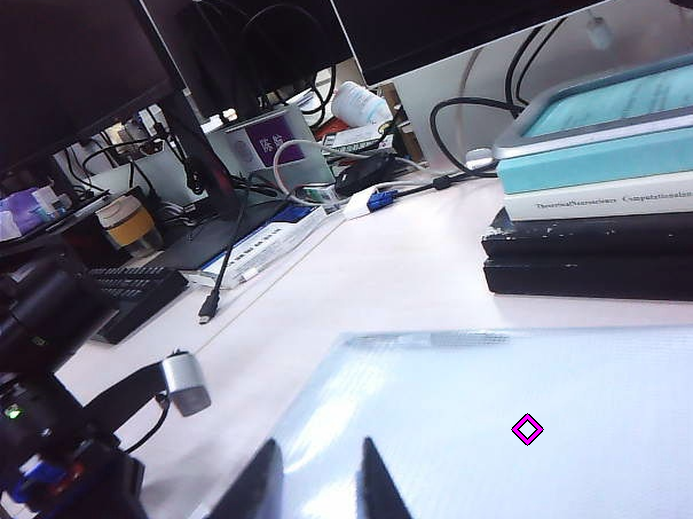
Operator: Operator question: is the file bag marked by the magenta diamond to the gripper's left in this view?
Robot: No.
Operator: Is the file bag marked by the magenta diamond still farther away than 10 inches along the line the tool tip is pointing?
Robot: No.
